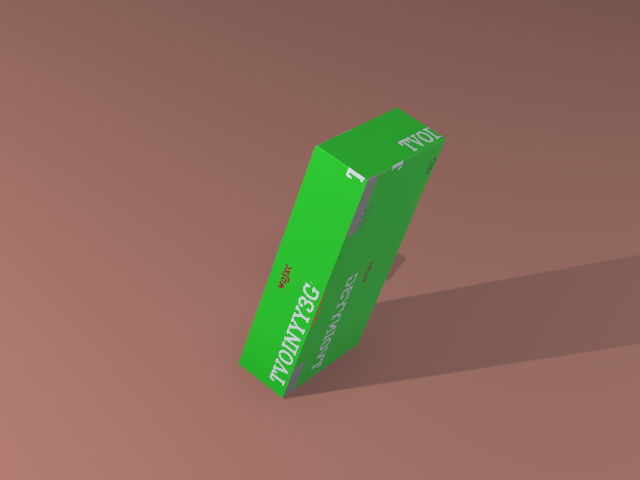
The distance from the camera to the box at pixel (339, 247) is seven hundred fourteen millimetres.
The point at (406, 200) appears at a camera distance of seven hundred fifty-nine millimetres.
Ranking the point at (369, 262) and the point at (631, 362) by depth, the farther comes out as the point at (631, 362).
